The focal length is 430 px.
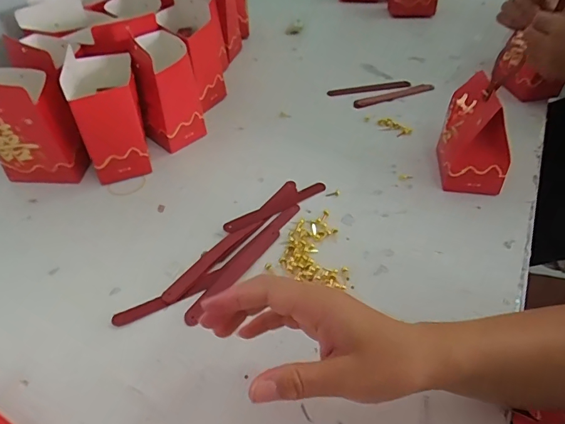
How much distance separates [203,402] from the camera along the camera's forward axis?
0.325 metres

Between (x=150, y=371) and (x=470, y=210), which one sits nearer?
(x=150, y=371)

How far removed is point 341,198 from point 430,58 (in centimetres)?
38.3

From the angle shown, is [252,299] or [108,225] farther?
[108,225]

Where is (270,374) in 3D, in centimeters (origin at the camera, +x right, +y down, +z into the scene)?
(-0.7, 9.0, 23.5)

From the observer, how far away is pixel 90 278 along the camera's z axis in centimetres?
40.6

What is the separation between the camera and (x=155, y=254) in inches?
16.84

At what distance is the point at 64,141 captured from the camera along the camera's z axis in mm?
458

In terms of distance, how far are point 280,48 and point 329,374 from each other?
2.109 ft

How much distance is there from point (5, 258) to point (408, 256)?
0.399m

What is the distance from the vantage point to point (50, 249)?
1.402 feet

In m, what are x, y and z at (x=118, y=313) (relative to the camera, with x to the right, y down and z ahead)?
(-0.146, 0.090, 0.378)

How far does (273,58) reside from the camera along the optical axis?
747mm

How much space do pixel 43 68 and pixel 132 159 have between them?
0.136 m

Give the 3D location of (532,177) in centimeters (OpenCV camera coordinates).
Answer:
(29.6, -4.1, 50.5)

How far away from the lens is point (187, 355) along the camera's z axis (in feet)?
1.145

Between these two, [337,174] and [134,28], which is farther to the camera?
[134,28]

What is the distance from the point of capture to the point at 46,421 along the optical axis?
319 mm

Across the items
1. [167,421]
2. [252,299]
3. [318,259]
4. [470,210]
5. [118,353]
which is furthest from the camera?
[470,210]

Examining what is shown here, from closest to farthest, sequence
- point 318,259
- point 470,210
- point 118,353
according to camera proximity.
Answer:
point 118,353
point 318,259
point 470,210

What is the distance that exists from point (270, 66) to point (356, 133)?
253 mm

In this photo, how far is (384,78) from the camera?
671 mm

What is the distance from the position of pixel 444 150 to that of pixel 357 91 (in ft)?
0.656
